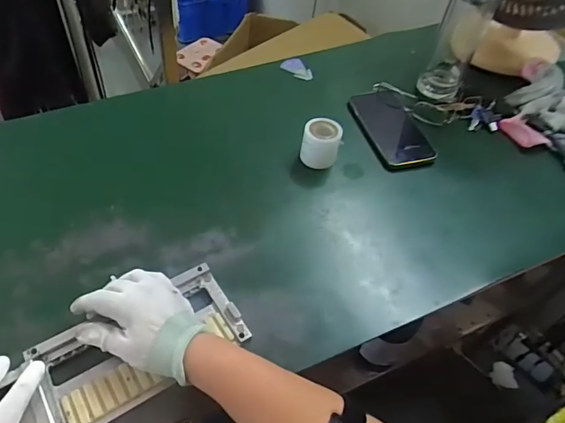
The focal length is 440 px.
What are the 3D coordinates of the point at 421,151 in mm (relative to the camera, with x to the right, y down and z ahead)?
(192, -85, 649)

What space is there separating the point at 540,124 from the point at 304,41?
35.87 inches

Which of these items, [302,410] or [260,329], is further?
[260,329]

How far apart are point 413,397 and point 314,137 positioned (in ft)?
2.776

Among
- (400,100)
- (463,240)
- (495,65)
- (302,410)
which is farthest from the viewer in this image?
(495,65)

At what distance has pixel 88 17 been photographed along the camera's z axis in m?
0.930

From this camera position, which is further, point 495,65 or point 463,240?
point 495,65

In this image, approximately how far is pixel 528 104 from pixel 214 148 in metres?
0.490

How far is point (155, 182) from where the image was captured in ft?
2.263

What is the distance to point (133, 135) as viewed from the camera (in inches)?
27.44

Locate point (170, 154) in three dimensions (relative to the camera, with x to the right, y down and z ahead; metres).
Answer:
(-0.182, -0.091, 0.697)

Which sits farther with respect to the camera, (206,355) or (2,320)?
(2,320)

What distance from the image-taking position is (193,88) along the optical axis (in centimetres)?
70.5

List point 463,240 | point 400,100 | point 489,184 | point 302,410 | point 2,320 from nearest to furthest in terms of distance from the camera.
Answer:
point 302,410 < point 2,320 < point 463,240 < point 489,184 < point 400,100

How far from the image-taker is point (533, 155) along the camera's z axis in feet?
2.236

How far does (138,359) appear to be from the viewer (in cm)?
38.3

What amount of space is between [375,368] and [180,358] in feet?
2.005

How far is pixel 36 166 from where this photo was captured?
25.27 inches

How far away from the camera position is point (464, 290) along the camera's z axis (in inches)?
20.33

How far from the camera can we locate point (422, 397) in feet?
3.768

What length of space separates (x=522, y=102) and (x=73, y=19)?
0.837 meters

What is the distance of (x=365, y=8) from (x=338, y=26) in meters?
0.195

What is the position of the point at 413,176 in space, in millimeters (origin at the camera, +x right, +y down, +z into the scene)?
(179, -48, 638)
